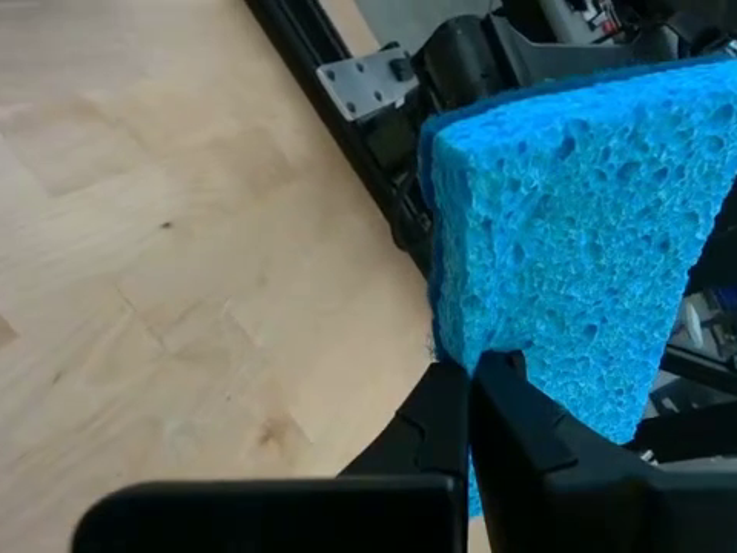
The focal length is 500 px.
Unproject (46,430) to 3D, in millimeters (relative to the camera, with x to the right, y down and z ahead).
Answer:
(-131, 63, 214)

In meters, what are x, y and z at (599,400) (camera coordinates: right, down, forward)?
(0.058, 0.031, 0.119)

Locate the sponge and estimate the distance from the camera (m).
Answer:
(578,231), 0.091 m

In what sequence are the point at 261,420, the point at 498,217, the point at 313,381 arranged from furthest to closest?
the point at 313,381 → the point at 261,420 → the point at 498,217

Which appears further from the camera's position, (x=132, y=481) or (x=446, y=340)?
(x=132, y=481)

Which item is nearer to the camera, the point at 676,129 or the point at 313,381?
the point at 676,129

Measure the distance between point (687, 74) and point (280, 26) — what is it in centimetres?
38.8

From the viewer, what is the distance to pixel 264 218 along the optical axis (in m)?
0.344

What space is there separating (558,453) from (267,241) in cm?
29.5

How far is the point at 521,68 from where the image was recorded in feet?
1.212

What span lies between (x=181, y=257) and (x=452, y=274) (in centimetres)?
23.1

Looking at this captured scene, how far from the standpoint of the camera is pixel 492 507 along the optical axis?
0.081 m

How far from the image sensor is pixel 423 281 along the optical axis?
0.453 m

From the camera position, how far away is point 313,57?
1.397 feet

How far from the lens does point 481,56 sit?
36.6 cm

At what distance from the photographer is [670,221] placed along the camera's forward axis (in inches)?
3.80

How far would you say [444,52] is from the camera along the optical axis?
37.5 cm

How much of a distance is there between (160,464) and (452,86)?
1.028ft
